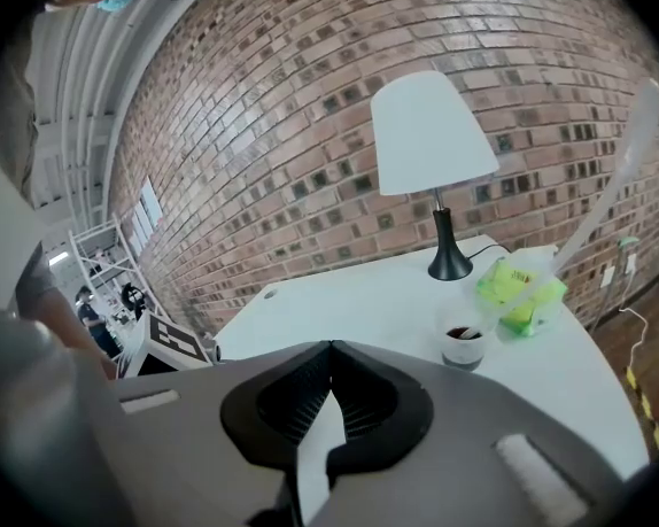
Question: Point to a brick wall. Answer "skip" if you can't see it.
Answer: (247, 140)

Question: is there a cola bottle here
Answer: nope

